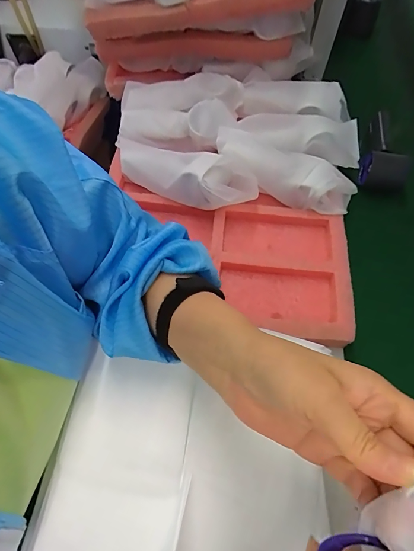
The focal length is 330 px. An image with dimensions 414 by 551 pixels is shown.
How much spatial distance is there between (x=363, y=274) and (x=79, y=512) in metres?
0.67

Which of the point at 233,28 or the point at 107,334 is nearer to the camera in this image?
the point at 107,334

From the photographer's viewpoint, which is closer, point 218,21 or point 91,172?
point 91,172

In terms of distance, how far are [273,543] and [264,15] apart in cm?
63.1

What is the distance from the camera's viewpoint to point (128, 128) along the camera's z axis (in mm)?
496

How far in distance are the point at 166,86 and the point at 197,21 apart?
97 millimetres

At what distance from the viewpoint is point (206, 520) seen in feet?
0.95

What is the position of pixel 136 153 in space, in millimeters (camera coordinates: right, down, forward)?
(-98, -169, 459)

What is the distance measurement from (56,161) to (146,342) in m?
0.16

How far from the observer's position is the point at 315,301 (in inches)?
16.21

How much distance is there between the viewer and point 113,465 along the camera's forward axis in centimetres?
30.7

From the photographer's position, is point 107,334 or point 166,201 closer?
point 107,334

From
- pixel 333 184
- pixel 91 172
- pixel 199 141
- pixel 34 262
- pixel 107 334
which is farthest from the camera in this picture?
pixel 199 141

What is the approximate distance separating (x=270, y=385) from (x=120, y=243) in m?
0.18

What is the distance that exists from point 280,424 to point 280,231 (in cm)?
30.6

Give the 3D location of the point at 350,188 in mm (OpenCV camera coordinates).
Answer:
(199, -120, 456)

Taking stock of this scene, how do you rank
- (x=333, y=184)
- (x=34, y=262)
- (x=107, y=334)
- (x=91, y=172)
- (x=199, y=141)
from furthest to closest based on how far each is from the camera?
(x=199, y=141)
(x=333, y=184)
(x=107, y=334)
(x=91, y=172)
(x=34, y=262)

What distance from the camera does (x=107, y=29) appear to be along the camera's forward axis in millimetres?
501

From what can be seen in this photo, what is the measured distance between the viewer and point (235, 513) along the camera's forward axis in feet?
0.96

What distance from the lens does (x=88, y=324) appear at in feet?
0.98

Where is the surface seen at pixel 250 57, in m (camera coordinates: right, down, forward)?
(0.073, -0.365, 0.551)

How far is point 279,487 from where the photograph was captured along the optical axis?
0.971 feet

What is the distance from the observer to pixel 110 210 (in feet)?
0.97
